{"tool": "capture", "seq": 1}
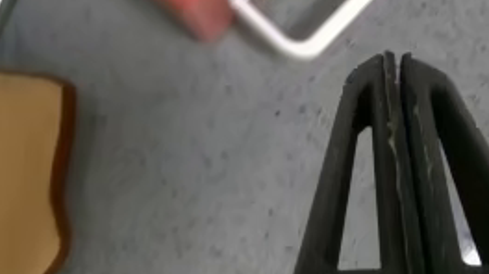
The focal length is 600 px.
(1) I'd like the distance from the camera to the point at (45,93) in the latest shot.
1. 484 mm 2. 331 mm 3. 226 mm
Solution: 2
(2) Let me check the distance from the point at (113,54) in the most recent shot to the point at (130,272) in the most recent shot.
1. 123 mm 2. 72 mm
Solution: 1
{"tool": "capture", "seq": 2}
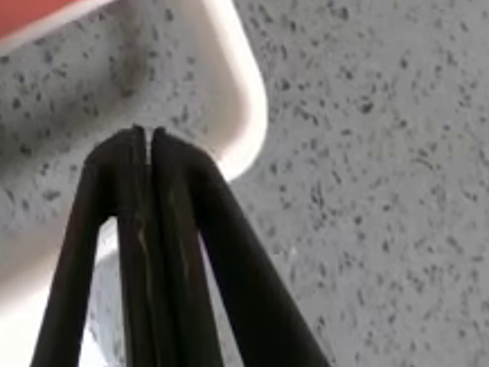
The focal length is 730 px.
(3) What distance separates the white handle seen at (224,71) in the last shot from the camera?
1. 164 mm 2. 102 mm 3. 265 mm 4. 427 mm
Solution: 1
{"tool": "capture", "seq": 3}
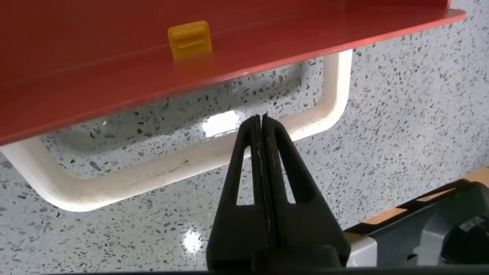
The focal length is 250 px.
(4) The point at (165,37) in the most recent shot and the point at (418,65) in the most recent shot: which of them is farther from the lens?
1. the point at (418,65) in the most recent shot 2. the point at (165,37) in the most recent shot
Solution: 1
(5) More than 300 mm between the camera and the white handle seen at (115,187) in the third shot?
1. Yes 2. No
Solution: 2
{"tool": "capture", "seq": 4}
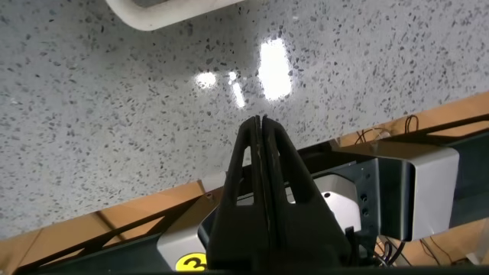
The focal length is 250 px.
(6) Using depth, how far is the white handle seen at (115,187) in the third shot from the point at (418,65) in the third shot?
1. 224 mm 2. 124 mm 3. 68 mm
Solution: 1
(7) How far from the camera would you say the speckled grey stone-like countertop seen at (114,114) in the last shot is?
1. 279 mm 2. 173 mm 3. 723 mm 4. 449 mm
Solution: 2
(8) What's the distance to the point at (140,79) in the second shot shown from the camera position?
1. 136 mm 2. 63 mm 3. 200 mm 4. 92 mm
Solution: 3
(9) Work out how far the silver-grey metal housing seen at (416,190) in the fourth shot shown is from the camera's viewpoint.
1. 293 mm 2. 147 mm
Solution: 1
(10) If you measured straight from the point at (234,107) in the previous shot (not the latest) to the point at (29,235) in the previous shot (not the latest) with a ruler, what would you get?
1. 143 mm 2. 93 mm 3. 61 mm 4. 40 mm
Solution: 1
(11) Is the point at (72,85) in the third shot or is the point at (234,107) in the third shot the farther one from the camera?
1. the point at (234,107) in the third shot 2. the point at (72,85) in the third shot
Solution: 1
